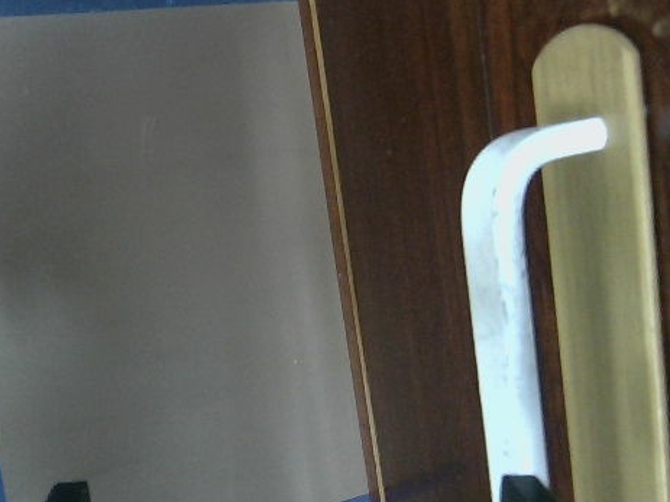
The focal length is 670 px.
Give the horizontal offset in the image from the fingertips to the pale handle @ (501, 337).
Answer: That's 4.7 cm to the right.
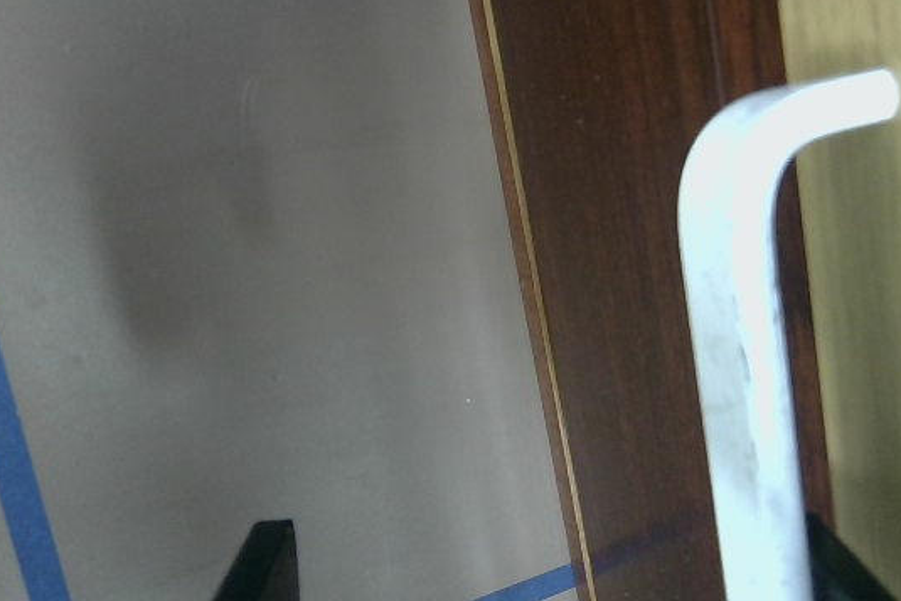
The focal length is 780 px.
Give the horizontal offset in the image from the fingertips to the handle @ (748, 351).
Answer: That's 2.8 cm to the right.
